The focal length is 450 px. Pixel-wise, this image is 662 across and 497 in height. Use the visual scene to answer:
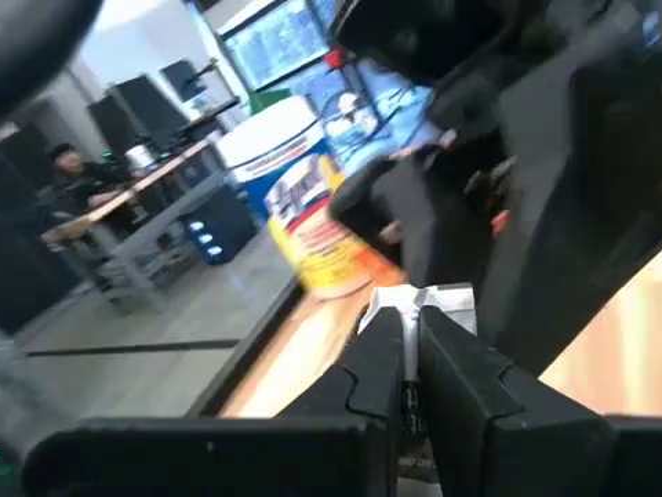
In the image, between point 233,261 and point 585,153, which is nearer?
point 585,153

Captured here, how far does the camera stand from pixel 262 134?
0.454 meters

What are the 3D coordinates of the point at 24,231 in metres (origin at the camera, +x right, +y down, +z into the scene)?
(-2.704, -0.151, 4.171)

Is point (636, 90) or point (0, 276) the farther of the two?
point (0, 276)

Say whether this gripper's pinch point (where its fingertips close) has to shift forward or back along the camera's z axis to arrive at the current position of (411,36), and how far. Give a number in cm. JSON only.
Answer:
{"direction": "forward", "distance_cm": 3.0}

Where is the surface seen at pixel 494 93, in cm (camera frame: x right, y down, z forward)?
(4.9, -4.6, 12.9)

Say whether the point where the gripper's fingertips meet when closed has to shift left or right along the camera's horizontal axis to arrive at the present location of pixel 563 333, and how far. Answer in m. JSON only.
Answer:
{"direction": "right", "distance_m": 0.036}

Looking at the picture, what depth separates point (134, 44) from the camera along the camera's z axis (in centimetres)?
437.3

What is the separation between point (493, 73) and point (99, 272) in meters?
4.168

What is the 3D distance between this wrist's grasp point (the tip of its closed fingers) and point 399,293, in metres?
0.010

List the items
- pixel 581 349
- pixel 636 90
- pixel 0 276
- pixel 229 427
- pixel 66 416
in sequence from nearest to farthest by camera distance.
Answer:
pixel 229 427, pixel 636 90, pixel 581 349, pixel 66 416, pixel 0 276

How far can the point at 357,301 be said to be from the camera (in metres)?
0.499

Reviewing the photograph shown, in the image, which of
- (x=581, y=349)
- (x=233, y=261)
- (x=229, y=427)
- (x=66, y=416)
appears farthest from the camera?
(x=233, y=261)

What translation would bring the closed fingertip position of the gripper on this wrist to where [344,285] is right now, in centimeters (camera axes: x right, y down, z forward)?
(-0.4, 2.2, 40.3)

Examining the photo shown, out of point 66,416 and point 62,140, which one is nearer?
point 66,416

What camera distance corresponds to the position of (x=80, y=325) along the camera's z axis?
4.266 m

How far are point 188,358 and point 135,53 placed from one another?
319.8 cm

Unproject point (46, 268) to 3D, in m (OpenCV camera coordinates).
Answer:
(-2.589, 0.185, 4.286)

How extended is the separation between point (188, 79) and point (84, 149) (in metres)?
1.358

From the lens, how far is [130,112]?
11.566ft

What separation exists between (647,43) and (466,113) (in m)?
0.052

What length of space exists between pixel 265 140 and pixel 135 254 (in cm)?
341.3

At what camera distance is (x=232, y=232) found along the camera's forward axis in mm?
3792

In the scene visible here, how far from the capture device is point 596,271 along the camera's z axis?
4.24 inches

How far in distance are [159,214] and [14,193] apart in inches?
59.61

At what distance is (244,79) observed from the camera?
4.699 meters

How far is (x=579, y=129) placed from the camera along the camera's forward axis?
101mm
